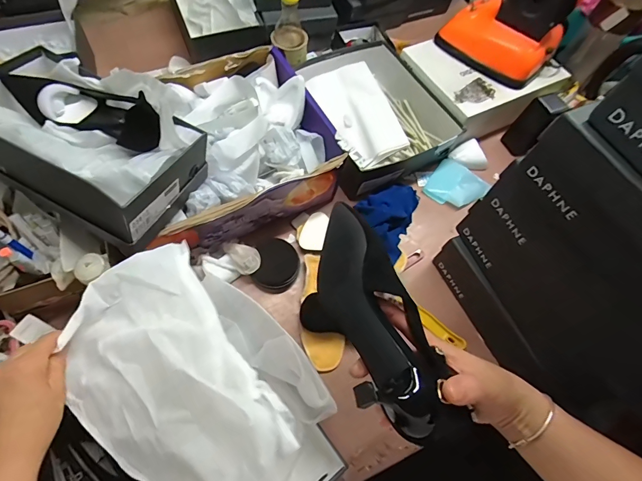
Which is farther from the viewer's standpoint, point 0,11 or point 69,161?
point 0,11

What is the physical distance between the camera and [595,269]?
44.8 cm

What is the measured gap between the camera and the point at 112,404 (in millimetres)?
341

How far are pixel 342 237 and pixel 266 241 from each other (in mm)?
303

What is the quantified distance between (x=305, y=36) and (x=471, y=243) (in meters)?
0.589

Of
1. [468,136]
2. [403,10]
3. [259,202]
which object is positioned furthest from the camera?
[403,10]

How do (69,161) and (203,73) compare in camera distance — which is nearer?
(69,161)

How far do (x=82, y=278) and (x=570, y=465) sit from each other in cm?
55.9

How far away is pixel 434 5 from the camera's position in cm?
100.8

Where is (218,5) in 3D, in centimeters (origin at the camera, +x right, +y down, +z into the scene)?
(-25.4, -57.4, 87.4)

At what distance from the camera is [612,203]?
0.389 meters

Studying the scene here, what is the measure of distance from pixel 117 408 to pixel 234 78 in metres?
0.559

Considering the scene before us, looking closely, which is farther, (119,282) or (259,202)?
(259,202)

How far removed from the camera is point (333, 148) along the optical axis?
65.5cm

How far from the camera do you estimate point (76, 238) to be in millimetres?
534

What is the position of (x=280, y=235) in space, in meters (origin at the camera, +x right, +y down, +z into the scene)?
(-0.082, -0.010, 0.712)

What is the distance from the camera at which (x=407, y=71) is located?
2.702 feet

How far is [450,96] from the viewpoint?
0.773m

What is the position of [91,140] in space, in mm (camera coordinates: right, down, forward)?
(-321, -140, 482)

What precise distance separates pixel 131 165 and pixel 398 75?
63.9cm

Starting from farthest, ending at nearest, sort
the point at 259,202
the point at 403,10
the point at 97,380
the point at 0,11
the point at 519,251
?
the point at 0,11
the point at 403,10
the point at 259,202
the point at 519,251
the point at 97,380

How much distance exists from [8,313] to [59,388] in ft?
1.040

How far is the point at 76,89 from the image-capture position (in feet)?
1.652
